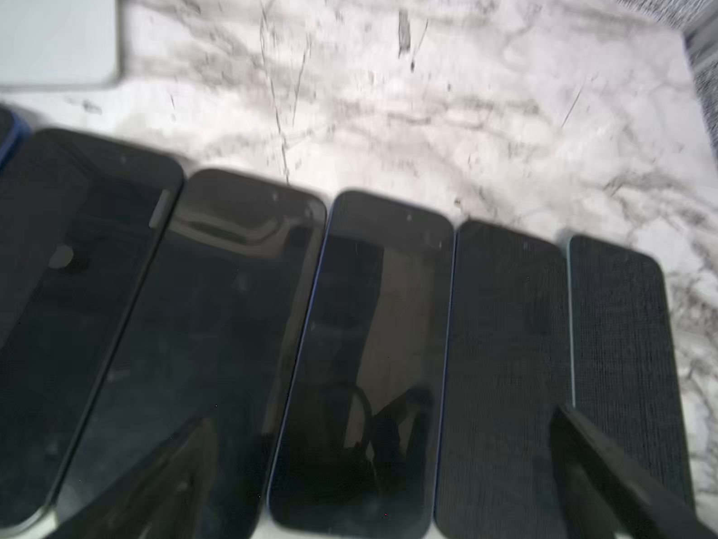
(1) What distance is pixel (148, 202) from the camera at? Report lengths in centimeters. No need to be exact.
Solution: 15cm
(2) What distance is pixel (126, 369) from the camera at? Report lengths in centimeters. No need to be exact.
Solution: 13cm
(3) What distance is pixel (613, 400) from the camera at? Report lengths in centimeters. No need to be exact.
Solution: 16cm
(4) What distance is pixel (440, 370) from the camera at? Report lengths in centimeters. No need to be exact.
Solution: 15cm
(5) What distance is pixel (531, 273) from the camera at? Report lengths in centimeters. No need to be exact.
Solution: 18cm
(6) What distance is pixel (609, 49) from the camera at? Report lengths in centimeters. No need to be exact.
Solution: 27cm
